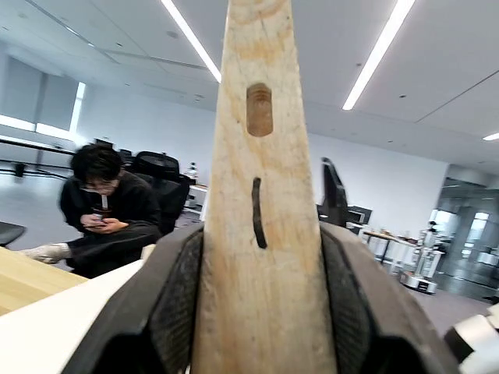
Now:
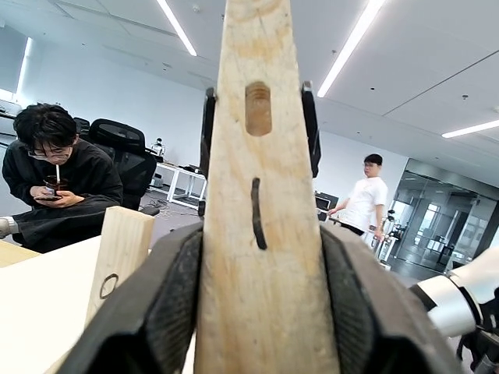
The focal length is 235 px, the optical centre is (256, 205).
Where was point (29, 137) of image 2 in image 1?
[82, 173]
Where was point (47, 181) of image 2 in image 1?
[95, 208]
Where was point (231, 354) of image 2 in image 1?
moved
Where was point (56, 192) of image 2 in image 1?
[103, 219]
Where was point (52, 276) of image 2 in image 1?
[99, 300]
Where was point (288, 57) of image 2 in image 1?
moved
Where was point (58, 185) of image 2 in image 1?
[104, 211]
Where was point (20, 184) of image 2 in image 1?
[74, 213]
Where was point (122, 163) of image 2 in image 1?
[160, 189]
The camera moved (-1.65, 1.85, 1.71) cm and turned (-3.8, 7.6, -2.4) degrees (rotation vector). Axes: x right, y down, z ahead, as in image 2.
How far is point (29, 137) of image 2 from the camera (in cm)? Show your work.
In image 1: (82, 173)
Lens distortion: small
Without the rotation = (82, 173) rotated by (3.8, -7.6, 2.4) degrees = (27, 143)
Shift in y = 143 − 137 = 6 px, too small to triangulate
Estimated depth ≈ 90.1 cm
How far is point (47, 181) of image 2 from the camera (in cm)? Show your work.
In image 1: (95, 208)
Lens distortion: small
Without the rotation = (95, 208) rotated by (3.8, -7.6, 2.4) degrees = (44, 184)
Shift in x = 44 − 47 = -3 px, too small to triangulate
Estimated depth ≈ 103.1 cm
